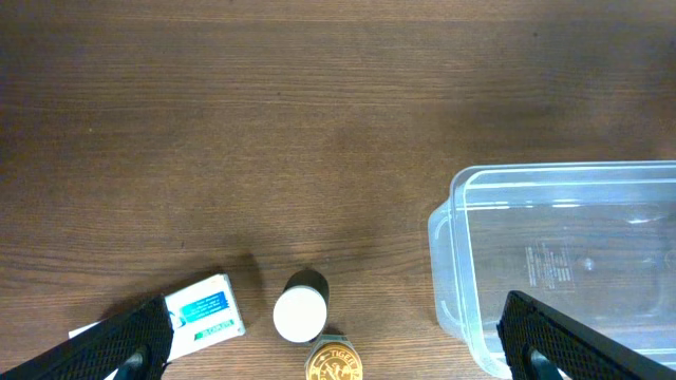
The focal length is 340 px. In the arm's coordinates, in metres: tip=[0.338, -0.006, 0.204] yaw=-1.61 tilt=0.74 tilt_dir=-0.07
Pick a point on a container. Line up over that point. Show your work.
Container: pixel (555, 231)
Going straight down, the gripper lands at: (330, 301)
Error right in the image ≈ 0.216 m
Error up in the image ≈ 0.063 m
Image right, in the arm's axes = (cos(yaw), sin(yaw)) = (cos(-1.61), sin(-1.61)) = (-0.039, -0.999)
Image up, in the arm's axes = (-sin(yaw), cos(yaw)) = (0.999, -0.039)
Move = error right * image right + error up * image up = 0.216 * (-0.039, -0.999) + 0.063 * (0.999, -0.039) = (0.055, -0.218) m
Goal = tip + move = (0.338, -0.006) + (0.055, -0.218) = (0.393, -0.224) m
Length of the move = sqrt(0.055^2 + (-0.218)^2) = 0.225 m
Lined up to begin with (within 0.02 m)? 0.225 >= 0.02, so no
